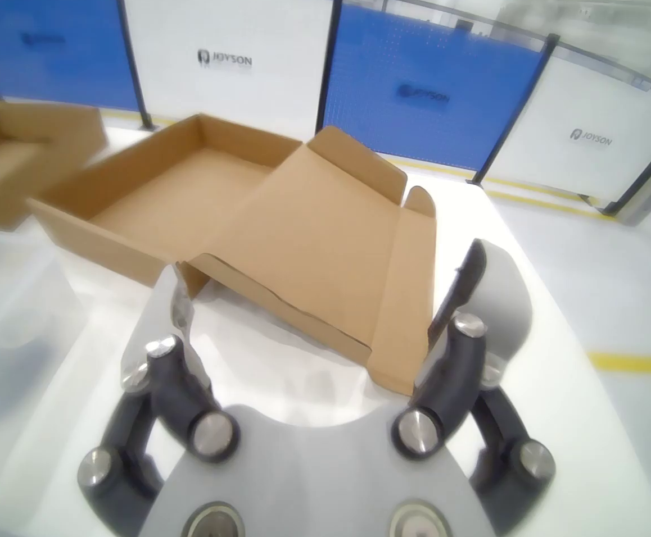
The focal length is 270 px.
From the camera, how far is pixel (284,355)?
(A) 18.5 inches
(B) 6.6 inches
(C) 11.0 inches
C
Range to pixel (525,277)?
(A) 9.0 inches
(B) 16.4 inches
B
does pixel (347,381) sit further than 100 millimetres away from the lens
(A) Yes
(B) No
A
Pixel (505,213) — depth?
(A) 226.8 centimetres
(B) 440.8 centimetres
A
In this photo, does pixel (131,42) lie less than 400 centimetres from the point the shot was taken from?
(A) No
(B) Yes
B
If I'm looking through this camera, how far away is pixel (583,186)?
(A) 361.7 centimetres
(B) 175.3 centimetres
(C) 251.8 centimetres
C
